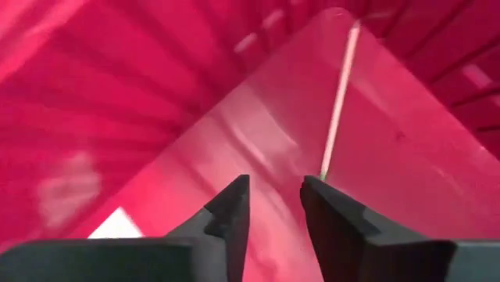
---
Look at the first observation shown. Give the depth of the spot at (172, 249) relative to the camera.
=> Roughly 1.4 in from the viewpoint.
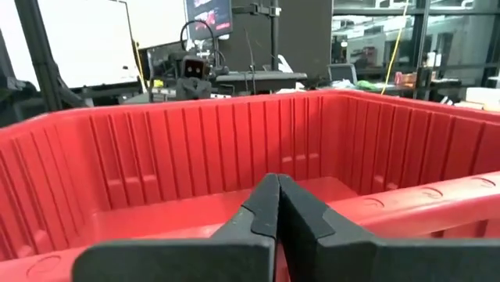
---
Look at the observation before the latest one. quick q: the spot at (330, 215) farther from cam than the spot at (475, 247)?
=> Yes.
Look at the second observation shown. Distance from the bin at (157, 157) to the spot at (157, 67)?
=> Roughly 10.2 in in a straight line.
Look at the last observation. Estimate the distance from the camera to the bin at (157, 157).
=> 14.2 in or so.
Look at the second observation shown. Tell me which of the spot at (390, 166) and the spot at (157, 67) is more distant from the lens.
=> The spot at (157, 67) lies farther out.
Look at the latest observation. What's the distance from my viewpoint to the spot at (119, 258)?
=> 1.4 in, roughly.
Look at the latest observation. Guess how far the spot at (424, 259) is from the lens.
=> Approximately 1.4 in.
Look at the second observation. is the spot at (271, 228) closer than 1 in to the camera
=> No.
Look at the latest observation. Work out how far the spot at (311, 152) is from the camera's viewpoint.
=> Somewhere near 16.4 in.
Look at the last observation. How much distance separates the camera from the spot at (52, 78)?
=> Close to 24.5 in.
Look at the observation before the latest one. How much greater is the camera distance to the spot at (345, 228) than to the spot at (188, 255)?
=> Something like 1.2 in.
